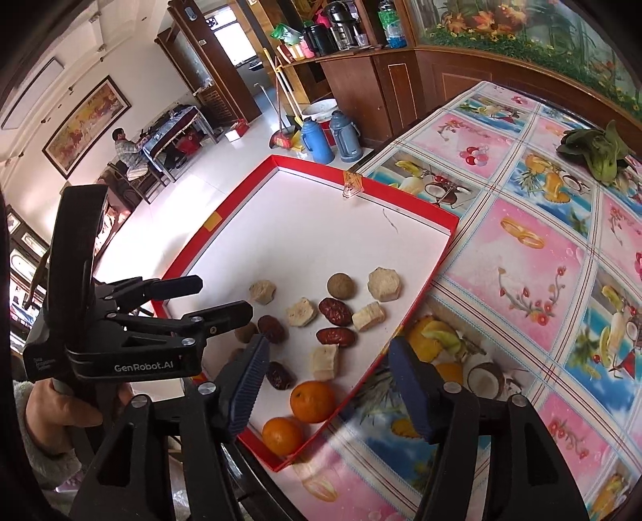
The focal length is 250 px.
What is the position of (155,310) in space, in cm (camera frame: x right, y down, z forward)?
(-21.0, 4.2, 24.7)

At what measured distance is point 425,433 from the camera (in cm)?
6.1

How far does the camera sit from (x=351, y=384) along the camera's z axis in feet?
0.589

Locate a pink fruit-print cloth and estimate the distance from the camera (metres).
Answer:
[521, 280], 0.172 metres

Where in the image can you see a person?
(129, 152)

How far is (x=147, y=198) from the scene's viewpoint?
9.198ft

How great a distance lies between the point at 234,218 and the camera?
1.018 ft

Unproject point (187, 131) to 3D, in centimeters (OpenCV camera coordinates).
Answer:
(-221.4, -228.1, 293.2)

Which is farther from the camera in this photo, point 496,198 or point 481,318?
point 496,198

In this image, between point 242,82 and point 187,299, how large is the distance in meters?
3.659

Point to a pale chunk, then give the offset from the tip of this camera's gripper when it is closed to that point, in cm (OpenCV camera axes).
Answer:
(324, 362), offset (-0.4, 2.6, 4.1)

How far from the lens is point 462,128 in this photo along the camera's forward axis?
0.954 ft

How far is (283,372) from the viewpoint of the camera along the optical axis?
0.186 m

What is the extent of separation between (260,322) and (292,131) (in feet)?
7.439

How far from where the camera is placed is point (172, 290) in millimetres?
196

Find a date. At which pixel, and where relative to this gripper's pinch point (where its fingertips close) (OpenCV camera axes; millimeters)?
(336, 337), offset (5, 11, 58)

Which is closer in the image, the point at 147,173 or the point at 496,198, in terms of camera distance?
the point at 496,198

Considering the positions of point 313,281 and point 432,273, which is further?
point 313,281

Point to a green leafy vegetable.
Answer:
(598, 152)

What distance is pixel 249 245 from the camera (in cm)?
27.8

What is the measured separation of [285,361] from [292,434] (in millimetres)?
66

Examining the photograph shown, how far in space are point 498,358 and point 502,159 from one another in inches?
10.20
